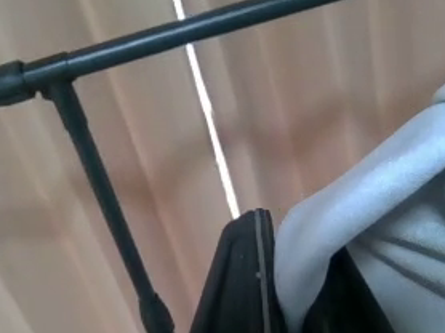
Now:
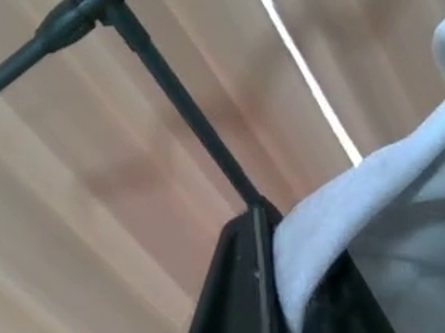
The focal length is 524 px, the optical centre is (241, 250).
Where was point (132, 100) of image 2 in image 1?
[45, 150]
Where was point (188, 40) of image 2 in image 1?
[118, 111]
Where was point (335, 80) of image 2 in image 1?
[248, 187]
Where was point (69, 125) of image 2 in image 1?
out of view
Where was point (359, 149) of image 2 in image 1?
hidden
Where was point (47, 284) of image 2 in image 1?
out of view
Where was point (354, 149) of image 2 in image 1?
hidden
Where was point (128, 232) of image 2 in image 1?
[3, 278]
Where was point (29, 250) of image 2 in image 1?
out of view
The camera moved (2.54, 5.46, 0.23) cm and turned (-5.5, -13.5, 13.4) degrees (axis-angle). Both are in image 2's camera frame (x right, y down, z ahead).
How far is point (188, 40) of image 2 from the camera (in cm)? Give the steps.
Same point in image 1: (118, 111)
Lens distortion: small
Corrected for the turn = (118, 111) rotated by (5.5, 13.5, -13.4) degrees = (207, 80)
Disparity in y = 80 - 40 = 40 px
Pixels from centre = 80 - 250 = -170 px
Depth = (focal length · move down - pixels from centre · move ahead) / disparity = (524 · 5.46 - (-170) · 0.23) / 40 = (2861.04 - (-39.1)) / 40 = 2900.14 / 40 = 72.5 cm
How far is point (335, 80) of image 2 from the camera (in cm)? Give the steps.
Same point in image 1: (248, 187)
Lens distortion: small
Corrected for the turn = (248, 187) rotated by (5.5, 13.5, -13.4) degrees = (352, 118)
Disparity in y = 118 - 80 = 38 px
Pixels from centre = 118 - 250 = -132 px
Depth = (focal length · move down - pixels from centre · move ahead) / disparity = (524 · 5.46 - (-132) · 0.23) / 38 = (2861.04 - (-30.36)) / 38 = 2891.4 / 38 = 76.1 cm
